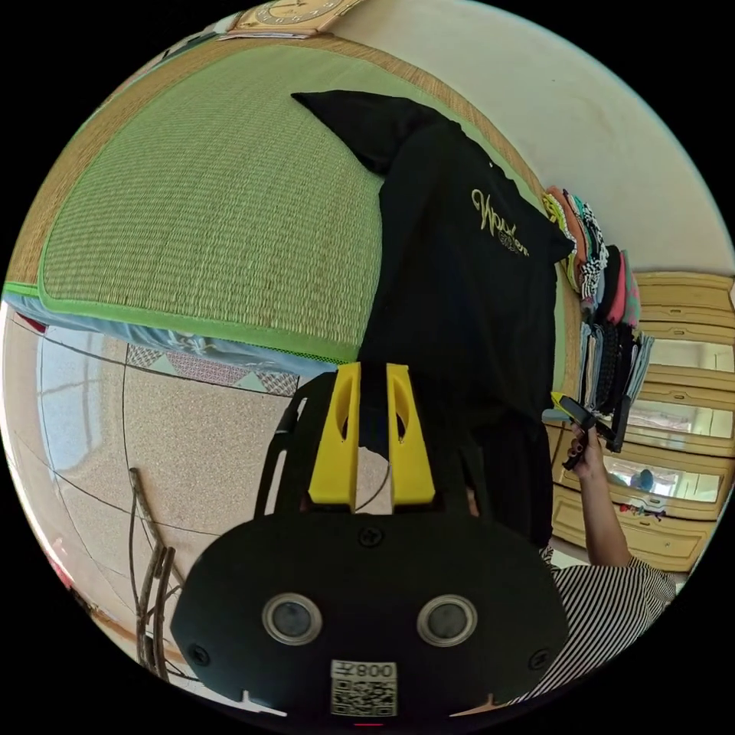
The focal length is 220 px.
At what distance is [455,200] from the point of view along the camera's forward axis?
0.248 meters

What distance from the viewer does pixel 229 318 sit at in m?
0.139

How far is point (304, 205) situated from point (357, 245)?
0.214 ft

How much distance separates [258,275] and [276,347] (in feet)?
0.202

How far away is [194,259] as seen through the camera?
122mm

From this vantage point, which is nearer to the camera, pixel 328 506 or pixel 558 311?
pixel 328 506

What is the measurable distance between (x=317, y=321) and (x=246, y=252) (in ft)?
0.280

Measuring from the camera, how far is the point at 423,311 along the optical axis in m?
0.213

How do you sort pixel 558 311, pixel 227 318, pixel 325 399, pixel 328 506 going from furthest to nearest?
pixel 558 311, pixel 227 318, pixel 325 399, pixel 328 506

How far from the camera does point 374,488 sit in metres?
0.845

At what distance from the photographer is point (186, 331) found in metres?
0.125

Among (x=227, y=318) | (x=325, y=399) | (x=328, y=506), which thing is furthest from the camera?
(x=227, y=318)

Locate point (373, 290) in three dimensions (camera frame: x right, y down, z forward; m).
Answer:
(0.001, -0.080, 0.195)

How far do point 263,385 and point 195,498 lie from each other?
0.509 metres

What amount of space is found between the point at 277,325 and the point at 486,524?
171mm

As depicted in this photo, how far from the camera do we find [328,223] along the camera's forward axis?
172mm

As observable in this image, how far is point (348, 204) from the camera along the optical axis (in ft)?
0.591

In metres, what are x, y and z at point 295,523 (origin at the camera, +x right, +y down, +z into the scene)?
(-0.021, 0.041, 0.049)

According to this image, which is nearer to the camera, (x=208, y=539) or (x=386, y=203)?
(x=386, y=203)

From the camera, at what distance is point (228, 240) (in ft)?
0.436

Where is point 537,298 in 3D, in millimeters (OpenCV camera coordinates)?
(368, -170, 376)

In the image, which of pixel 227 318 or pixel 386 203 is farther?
pixel 386 203

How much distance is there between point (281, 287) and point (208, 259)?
6.7 centimetres
